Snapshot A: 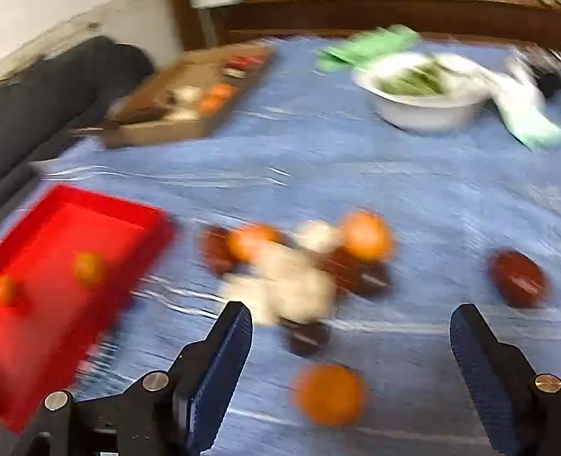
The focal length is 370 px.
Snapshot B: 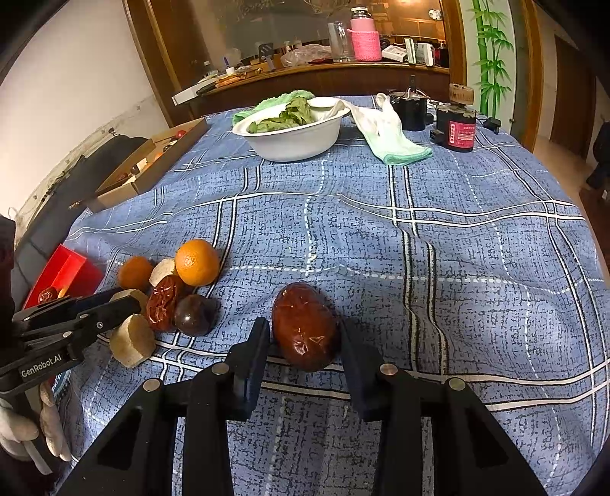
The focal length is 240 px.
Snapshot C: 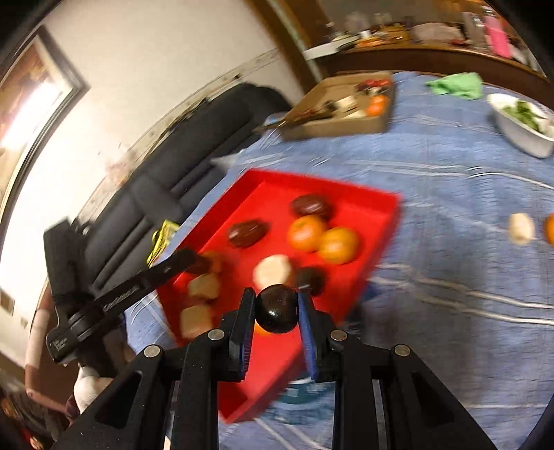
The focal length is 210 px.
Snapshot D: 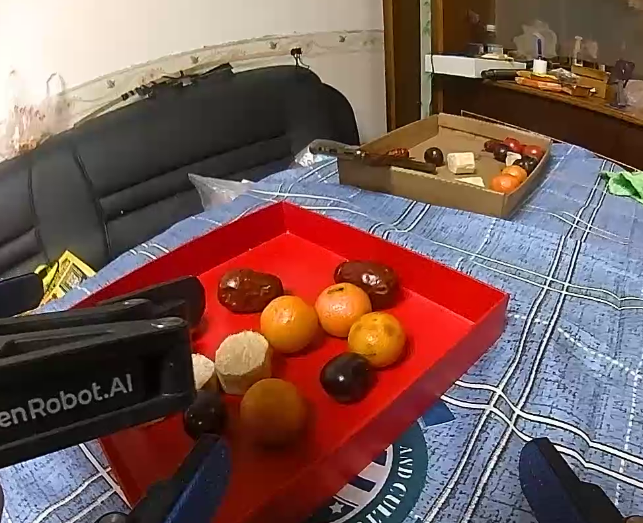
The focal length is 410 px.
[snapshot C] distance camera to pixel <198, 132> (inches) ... 39.6
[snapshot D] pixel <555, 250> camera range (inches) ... 12.9
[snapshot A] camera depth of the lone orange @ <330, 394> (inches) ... 7.0
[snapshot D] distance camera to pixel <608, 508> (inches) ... 2.3
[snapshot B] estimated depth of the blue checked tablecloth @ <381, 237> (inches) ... 5.6
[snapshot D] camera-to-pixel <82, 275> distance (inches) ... 31.5
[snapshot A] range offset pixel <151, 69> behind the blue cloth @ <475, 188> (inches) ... 42.0
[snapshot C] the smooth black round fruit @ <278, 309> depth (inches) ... 4.3
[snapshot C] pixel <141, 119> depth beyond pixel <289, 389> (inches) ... 32.5
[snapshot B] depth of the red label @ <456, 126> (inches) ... 8.2
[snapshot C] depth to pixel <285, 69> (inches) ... 47.6
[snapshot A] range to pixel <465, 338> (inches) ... 3.5
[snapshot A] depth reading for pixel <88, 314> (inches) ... 10.1
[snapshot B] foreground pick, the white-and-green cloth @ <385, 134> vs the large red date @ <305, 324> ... large red date
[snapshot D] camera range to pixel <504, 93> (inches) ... 37.1
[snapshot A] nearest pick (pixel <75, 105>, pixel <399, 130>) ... pixel <399, 130>
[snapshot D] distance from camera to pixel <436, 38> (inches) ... 44.5
